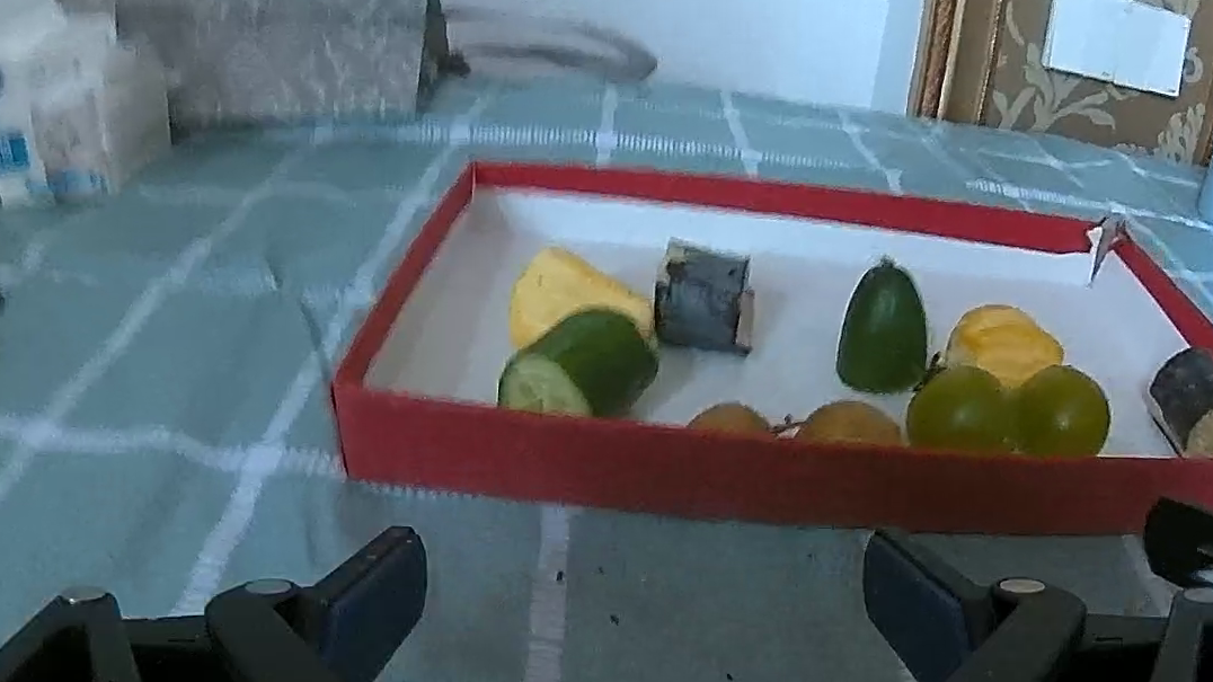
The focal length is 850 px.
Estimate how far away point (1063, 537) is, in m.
0.235
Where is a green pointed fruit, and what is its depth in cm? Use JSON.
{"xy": [879, 327], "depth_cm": 28.7}
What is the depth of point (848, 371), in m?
0.297
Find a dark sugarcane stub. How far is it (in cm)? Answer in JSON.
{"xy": [705, 299], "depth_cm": 28.6}
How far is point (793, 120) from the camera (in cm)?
60.7
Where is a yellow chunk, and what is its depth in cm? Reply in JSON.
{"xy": [567, 293], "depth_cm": 28.3}
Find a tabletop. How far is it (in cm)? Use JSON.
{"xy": [204, 445], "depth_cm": 23.5}
